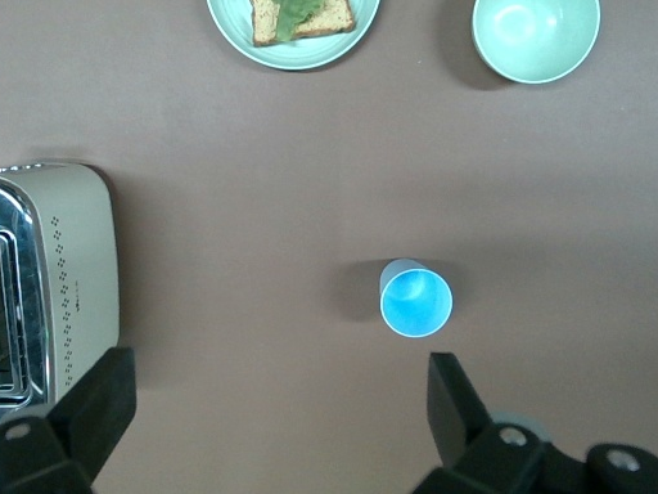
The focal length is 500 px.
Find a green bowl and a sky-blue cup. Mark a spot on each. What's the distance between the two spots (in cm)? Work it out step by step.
Green bowl: at (536, 14), depth ≈ 56.2 cm
Sky-blue cup: at (417, 297), depth ≈ 58.9 cm
Difference across the image ≈ 35.2 cm
Depth difference = 58.9 - 56.2 = 2.7 cm
Distance = sqrt(difference across the image^2 + depth difference^2) = sqrt(35.2^2 + 2.7^2) = 35.3 cm
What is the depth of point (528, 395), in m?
0.634
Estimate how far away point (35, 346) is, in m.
0.451
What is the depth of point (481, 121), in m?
0.591
